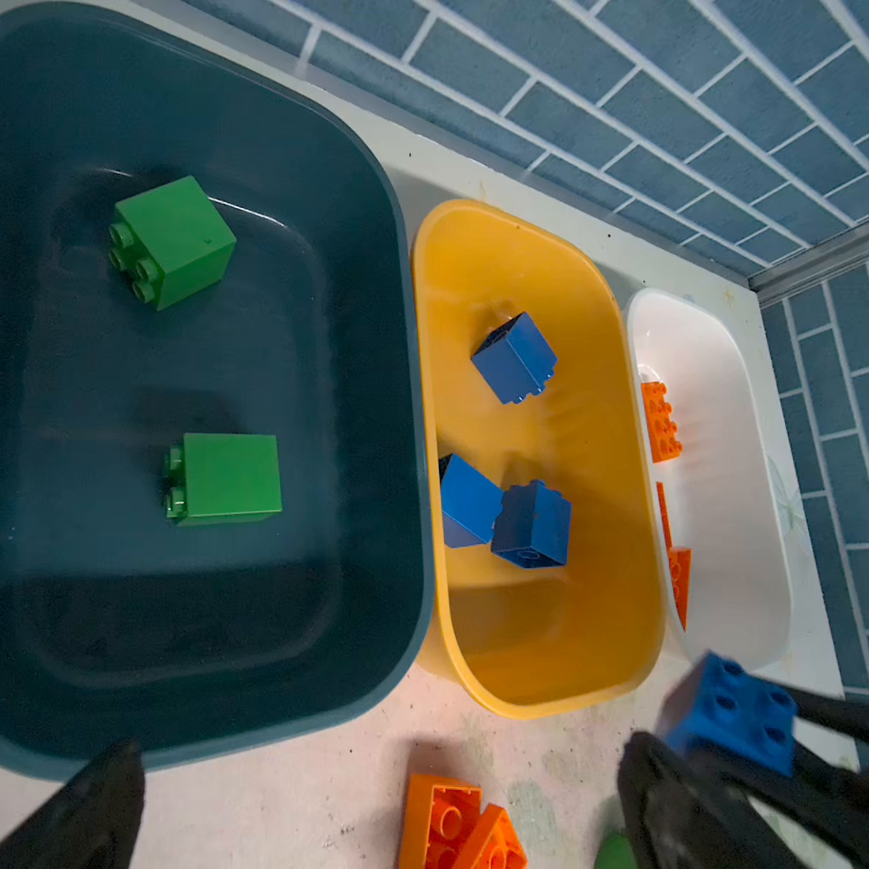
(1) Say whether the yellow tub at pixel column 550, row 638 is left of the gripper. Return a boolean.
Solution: False
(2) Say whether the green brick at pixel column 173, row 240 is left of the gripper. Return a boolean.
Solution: True
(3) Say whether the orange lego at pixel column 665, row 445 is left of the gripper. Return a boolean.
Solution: False
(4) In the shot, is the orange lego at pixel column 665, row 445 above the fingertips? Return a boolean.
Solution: True.
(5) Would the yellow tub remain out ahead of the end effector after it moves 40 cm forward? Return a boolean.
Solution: False
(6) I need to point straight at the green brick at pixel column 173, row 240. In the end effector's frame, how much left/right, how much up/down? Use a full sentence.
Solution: It's 8.5 cm left and 7.6 cm up in the gripper's frame.
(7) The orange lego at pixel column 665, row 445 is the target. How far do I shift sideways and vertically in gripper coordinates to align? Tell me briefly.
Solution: Move 24.1 cm right and 7.7 cm down.
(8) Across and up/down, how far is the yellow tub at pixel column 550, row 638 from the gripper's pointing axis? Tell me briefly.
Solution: Move 11.0 cm right and 14.0 cm down.
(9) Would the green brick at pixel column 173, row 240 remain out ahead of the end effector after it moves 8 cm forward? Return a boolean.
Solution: True
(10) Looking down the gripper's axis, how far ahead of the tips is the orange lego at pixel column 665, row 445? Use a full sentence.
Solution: Projected onto the approach axis, the distance from the fingertips to the orange lego at pixel column 665, row 445 comes to 30.6 cm.
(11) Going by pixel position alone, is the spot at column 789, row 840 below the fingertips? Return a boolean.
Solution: True.
